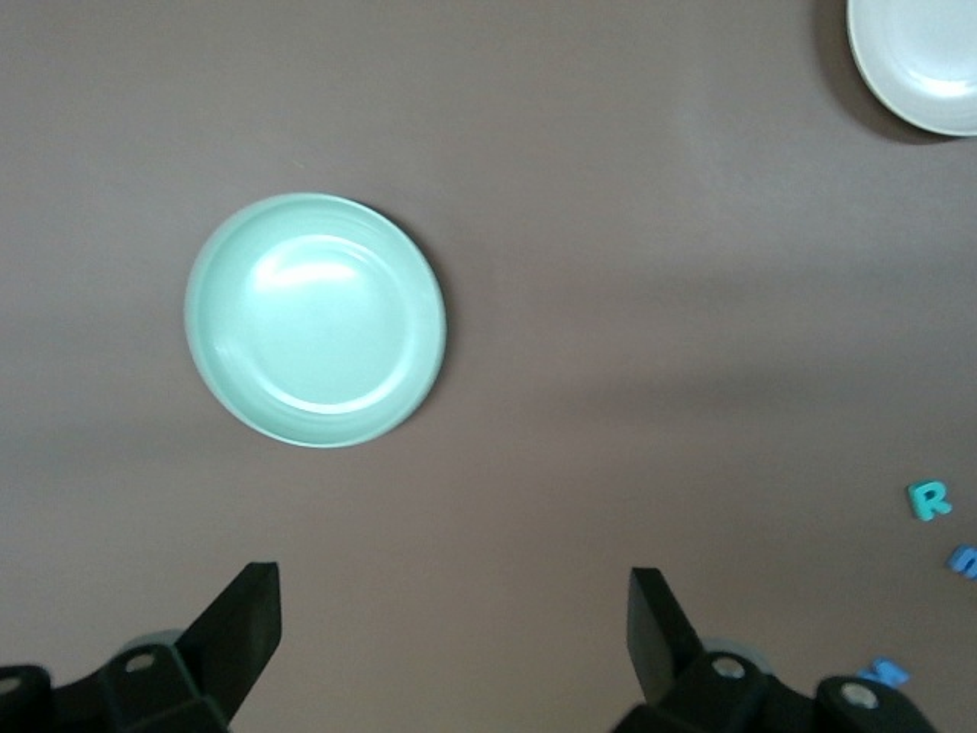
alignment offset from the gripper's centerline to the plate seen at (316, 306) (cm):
left: 13, up: 9
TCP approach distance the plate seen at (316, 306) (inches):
13
